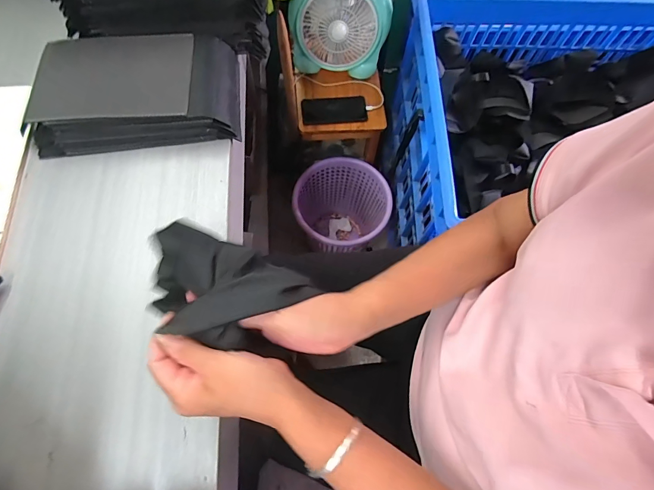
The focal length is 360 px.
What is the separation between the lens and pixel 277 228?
121.6 centimetres

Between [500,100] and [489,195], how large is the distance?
265mm

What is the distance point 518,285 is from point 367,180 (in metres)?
0.797

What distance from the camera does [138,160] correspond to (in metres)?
0.509

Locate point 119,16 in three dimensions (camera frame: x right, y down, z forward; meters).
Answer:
(-0.296, -0.325, 0.505)

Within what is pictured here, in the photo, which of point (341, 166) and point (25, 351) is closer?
point (25, 351)

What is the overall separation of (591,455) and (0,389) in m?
0.550

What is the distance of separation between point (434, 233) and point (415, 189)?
0.676 ft

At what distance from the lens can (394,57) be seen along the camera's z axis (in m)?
1.162

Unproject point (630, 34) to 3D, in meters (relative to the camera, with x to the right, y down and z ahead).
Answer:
(0.763, -0.532, 0.960)

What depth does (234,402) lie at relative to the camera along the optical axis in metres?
0.289

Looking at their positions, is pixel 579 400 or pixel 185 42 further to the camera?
pixel 185 42

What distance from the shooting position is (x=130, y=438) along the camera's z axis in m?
0.390

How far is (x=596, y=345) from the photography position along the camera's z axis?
0.232m

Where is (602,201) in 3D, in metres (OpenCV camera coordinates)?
(0.176, -0.028, 0.241)

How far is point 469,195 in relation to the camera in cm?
81.7

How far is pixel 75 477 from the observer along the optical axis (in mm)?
360

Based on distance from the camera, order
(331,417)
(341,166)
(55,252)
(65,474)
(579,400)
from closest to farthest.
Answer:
(579,400) < (331,417) < (65,474) < (55,252) < (341,166)

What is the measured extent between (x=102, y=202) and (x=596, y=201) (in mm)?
548

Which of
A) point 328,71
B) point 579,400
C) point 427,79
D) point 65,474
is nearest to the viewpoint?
point 579,400

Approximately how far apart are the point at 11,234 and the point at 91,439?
27.8 cm

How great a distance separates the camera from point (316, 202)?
118.2 centimetres

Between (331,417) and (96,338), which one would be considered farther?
(96,338)
